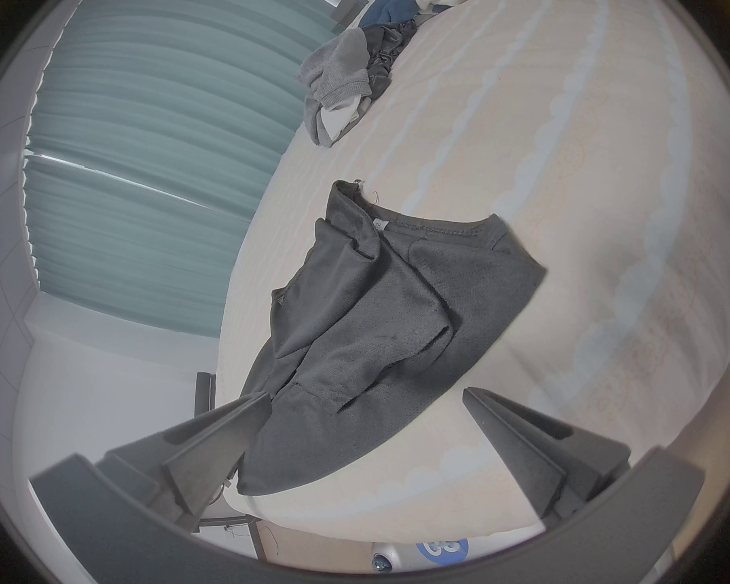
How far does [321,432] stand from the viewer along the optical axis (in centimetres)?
15.4

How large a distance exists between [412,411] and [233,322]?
0.829 meters

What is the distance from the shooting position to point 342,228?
209mm

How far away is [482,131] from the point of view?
0.117m

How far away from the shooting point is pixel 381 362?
12.2 cm

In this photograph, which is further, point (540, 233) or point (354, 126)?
point (354, 126)

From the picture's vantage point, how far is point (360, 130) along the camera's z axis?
0.888 ft

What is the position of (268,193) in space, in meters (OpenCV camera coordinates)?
(-0.486, -0.498, 0.940)

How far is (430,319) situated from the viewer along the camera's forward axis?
0.107 metres

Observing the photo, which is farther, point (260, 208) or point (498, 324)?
point (260, 208)

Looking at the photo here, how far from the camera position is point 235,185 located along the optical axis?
1.289 metres

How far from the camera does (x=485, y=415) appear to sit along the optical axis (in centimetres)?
7.0

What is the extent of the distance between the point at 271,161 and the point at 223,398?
149.8 centimetres

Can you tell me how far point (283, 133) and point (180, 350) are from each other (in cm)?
240.4

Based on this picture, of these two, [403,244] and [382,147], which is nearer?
[403,244]

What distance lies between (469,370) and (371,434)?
77mm

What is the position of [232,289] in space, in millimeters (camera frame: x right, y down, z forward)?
(-758, -14, 1077)

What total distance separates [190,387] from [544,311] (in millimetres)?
3049

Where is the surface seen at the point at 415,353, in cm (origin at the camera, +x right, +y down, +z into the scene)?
(2.7, 3.2, 10.7)

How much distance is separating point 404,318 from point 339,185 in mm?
167

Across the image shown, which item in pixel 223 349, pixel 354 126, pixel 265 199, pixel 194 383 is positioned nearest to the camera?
pixel 354 126

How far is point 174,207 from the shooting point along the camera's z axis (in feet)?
3.863

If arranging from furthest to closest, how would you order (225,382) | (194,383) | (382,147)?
(194,383) → (225,382) → (382,147)
